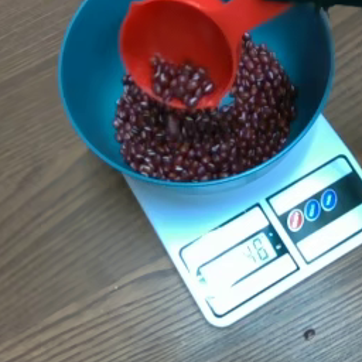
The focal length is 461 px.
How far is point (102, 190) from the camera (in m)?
0.365
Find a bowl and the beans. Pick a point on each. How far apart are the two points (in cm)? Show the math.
Bowl: at (88, 48), depth ≈ 30.1 cm
Beans: at (243, 131), depth ≈ 31.5 cm
Offset across the image ≈ 11.5 cm
Depth offset = 31.5 - 30.1 = 1.4 cm
Straight-line distance = sqrt(offset across the image^2 + depth offset^2) = sqrt(11.5^2 + 1.4^2) = 11.6 cm
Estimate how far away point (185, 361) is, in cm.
32.3
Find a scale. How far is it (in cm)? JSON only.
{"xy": [176, 226], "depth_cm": 33.0}
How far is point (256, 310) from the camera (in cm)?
33.1
